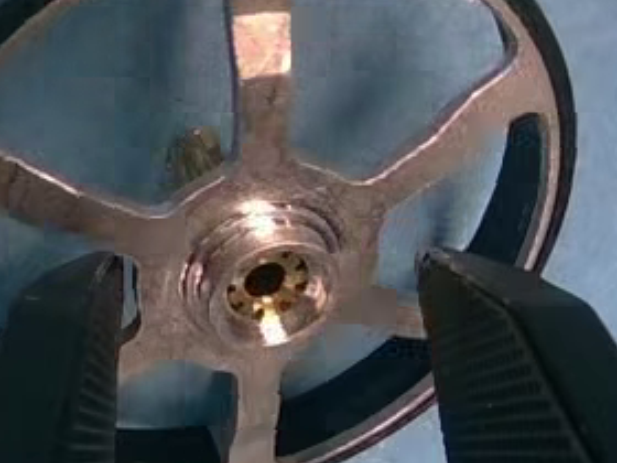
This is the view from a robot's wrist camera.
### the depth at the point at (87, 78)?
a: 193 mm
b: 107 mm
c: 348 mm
b

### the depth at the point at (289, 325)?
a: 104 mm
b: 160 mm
a

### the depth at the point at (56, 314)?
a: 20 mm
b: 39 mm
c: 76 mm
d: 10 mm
c

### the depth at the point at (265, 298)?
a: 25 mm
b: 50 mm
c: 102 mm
c

